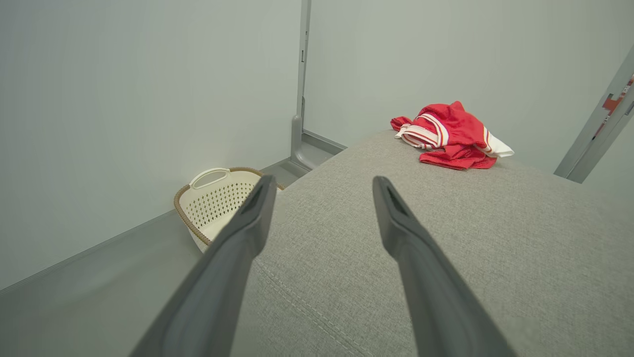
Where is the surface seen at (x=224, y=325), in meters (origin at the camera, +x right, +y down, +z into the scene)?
(-0.023, 0.039, 0.060)

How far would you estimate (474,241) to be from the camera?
26.8 cm

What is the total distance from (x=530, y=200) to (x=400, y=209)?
0.373 meters

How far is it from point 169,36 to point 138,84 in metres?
0.114

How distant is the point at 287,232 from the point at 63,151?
461 mm

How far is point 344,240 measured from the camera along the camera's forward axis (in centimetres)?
26.6

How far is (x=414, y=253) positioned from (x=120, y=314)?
66.8 cm

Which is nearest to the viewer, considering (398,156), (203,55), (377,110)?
(398,156)

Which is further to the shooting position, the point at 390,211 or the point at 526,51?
the point at 526,51

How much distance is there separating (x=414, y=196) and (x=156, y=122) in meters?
0.544

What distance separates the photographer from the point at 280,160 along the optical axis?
0.918 meters

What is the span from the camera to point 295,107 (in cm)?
86.4

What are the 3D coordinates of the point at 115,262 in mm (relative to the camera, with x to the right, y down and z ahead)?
(-479, 217, 560)

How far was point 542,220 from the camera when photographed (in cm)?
30.1

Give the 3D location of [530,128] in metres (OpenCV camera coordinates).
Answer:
(0.612, -0.122, 0.673)

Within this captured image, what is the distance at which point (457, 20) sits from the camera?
68.5 cm

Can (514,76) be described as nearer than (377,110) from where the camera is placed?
Yes

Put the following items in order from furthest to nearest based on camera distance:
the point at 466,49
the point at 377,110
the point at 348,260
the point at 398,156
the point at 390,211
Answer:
the point at 377,110 → the point at 466,49 → the point at 398,156 → the point at 348,260 → the point at 390,211

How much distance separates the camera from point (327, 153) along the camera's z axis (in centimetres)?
115.4

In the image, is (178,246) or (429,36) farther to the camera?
(429,36)

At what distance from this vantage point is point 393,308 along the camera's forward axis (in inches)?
8.42

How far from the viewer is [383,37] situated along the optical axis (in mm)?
826

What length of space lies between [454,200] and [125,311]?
66.8 centimetres
